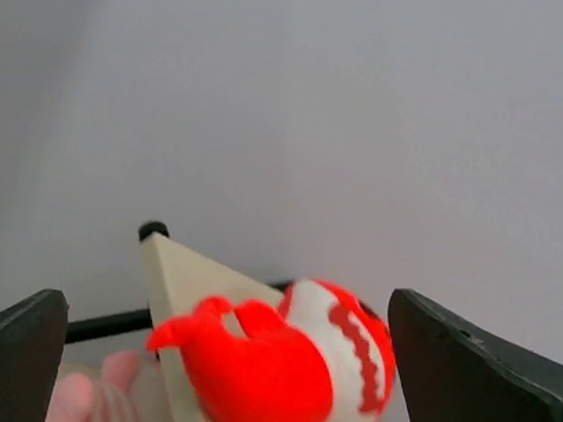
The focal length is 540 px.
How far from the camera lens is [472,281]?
574mm

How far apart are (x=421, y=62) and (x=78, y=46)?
42.5 cm

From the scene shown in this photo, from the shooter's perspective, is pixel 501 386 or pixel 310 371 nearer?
pixel 501 386

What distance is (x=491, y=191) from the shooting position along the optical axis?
0.563m

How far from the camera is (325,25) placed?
0.592 metres

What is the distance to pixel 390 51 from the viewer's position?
576 mm

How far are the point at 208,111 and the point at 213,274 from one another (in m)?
0.244

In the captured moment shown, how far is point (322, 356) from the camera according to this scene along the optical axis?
366 mm

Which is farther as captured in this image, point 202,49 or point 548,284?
point 202,49

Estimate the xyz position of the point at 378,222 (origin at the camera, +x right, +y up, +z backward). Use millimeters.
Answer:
(103, -12, -595)

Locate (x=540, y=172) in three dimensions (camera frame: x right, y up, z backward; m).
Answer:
(0.252, 0.038, -0.549)

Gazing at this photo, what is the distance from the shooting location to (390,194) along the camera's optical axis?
1.934 feet

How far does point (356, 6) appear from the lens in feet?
1.908

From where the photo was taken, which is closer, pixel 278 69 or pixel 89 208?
pixel 278 69

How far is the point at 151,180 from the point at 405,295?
0.566 meters

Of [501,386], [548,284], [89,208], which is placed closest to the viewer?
[501,386]

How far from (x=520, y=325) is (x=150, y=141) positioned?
1.524ft

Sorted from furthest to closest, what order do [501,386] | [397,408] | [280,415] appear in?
[397,408], [280,415], [501,386]

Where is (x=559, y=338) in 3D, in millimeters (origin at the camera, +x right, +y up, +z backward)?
(276, -127, -555)

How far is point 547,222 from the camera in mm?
551

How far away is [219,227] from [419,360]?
532mm

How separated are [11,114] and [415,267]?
566 millimetres

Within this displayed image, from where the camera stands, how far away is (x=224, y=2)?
62.3 cm
